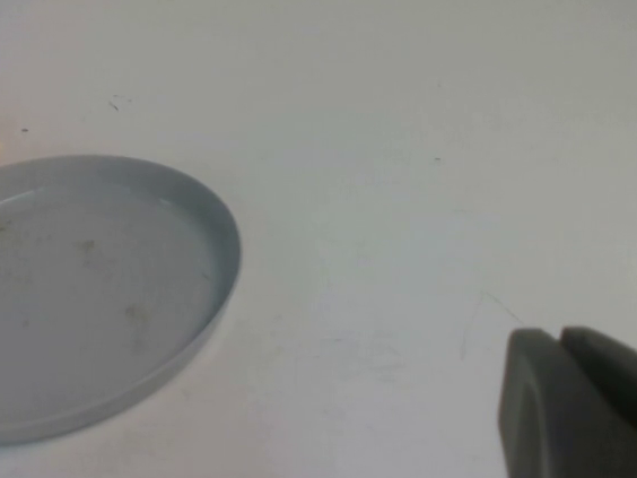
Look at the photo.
<question>Can you tell me whether point (x=43, y=249) or point (x=356, y=458) is closer to the camera? Tell me briefly.</question>
<answer>Point (x=356, y=458), I think.</answer>
<question>Nearer to camera: point (x=278, y=146), or point (x=588, y=281)? Answer in a sentence.</question>
<answer>Point (x=588, y=281) is closer to the camera.</answer>
<question>Please compare point (x=324, y=38) and point (x=40, y=364) and say which is nearer to the camera. Answer in a sentence.</question>
<answer>Pretty sure it's point (x=40, y=364).</answer>
<question>Find the real distance, not the image one, between point (x=43, y=249) and point (x=278, y=146). (in meters) Tell me briefly.</question>
<answer>Roughly 0.16m.</answer>
<question>What's the distance to point (x=343, y=121) from the camera position in meters? Answer in a sentence.</question>
<answer>I'd estimate 0.48m.</answer>
